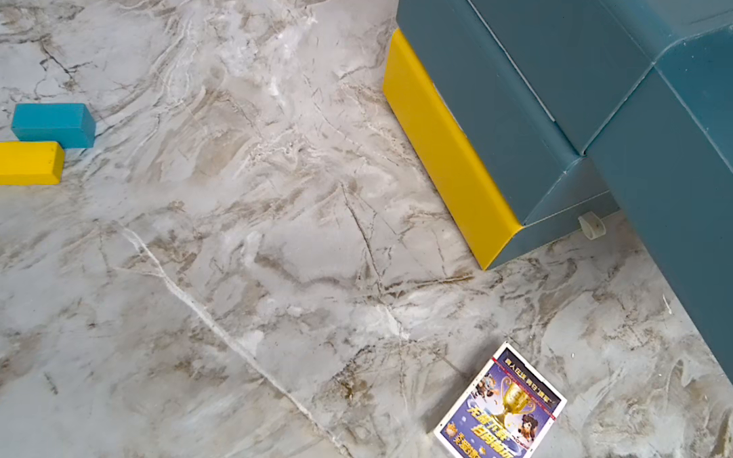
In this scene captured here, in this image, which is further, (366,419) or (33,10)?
(33,10)

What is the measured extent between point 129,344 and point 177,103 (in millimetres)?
207

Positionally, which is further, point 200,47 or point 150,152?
point 200,47

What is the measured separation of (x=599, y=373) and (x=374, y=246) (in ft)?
0.679

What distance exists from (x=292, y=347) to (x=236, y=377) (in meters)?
0.044

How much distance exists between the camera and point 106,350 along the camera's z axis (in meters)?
0.322

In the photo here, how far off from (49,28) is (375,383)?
1.406 feet

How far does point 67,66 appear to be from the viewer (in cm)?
42.6

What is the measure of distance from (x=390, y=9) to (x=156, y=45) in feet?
0.809

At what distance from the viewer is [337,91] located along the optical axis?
454 mm

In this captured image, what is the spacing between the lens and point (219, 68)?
1.468ft

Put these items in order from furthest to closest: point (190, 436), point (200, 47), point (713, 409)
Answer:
point (200, 47)
point (713, 409)
point (190, 436)

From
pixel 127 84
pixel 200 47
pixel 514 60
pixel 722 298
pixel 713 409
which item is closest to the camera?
pixel 722 298

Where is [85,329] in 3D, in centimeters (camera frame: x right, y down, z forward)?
(-19.8, 6.8, 32.6)

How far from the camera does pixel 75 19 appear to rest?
452 millimetres

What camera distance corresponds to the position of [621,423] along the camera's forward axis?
0.340m

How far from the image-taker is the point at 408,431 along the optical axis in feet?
1.049

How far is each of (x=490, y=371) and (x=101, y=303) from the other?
288 millimetres

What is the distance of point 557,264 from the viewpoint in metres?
0.397

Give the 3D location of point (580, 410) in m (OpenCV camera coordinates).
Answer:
(0.166, 0.132, 0.342)

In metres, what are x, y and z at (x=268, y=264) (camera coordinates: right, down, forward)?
(-0.077, 0.028, 0.364)

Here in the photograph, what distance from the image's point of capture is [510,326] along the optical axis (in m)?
0.365

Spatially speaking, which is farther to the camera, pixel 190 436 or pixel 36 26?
pixel 36 26
